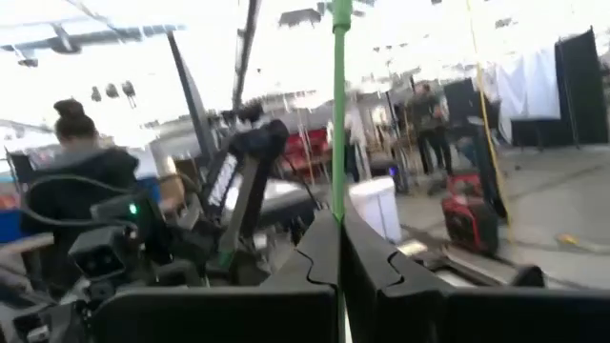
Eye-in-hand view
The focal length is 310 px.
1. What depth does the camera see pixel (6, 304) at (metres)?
0.434 metres
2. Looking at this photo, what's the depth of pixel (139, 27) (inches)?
113.8 inches
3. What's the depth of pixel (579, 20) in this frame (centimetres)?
416.6 centimetres
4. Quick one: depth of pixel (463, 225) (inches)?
102.1 inches
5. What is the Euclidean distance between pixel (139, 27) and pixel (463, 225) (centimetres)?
345.1 centimetres
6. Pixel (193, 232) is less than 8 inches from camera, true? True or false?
False
